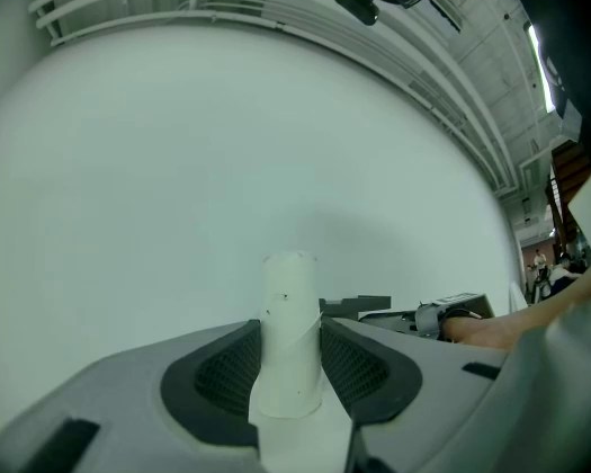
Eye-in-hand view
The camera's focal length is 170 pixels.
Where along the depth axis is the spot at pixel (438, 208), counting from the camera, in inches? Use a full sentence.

From the viewpoint of this photo, the spot at pixel (438, 208) is 24.3in away.

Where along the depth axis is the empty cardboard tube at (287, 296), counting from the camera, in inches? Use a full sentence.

From the viewpoint of this photo, the empty cardboard tube at (287, 296) is 4.3in away.

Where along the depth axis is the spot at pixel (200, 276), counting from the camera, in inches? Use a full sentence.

From the viewpoint of this photo, the spot at pixel (200, 276) is 9.8in away.

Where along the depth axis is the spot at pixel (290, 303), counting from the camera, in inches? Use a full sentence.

From the viewpoint of this photo, the spot at pixel (290, 303) is 4.2in away.

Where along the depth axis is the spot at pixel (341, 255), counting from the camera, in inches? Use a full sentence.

From the viewpoint of this photo, the spot at pixel (341, 255) is 14.0in away.

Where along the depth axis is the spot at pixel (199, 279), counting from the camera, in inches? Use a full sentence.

From the viewpoint of this photo, the spot at pixel (199, 279) is 9.7in away.

